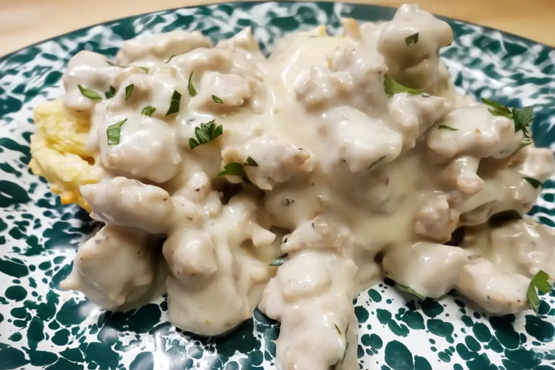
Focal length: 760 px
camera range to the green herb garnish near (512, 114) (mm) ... 277
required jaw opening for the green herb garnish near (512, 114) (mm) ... 15
